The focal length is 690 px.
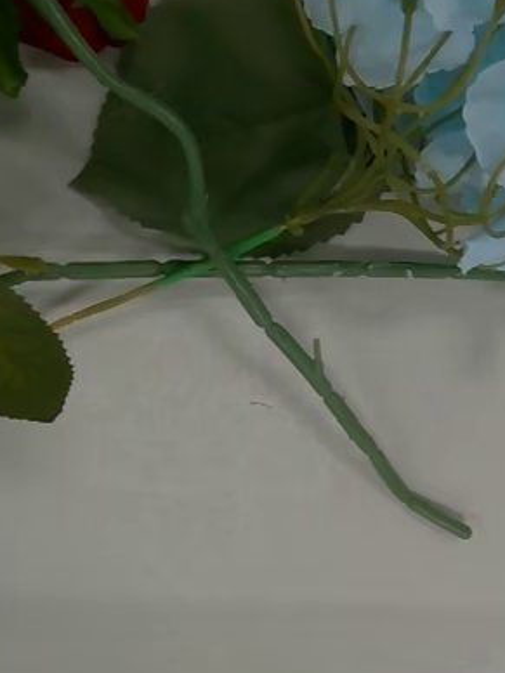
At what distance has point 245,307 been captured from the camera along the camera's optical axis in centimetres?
23.5

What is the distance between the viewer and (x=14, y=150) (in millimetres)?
218

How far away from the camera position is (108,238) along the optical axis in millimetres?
227

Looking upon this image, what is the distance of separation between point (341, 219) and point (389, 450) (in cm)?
8.9

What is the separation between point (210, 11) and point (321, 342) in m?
0.109

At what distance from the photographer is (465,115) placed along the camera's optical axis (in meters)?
0.173

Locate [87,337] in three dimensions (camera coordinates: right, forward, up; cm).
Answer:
(-5.5, 23.2, -0.1)

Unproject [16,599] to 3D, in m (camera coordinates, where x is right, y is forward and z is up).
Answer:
(-0.088, 0.248, -0.098)

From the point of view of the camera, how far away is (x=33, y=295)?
0.227 m

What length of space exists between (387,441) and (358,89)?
0.412ft

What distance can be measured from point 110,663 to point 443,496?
14.8 cm

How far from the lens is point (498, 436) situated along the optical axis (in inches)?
10.29

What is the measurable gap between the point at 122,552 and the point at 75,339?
8.2cm

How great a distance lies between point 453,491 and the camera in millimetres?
264

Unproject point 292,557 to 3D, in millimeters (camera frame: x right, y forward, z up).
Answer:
(16, 260, -87)

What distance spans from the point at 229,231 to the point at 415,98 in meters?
0.068

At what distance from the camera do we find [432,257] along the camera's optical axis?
0.242 m

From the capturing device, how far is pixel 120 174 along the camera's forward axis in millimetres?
221
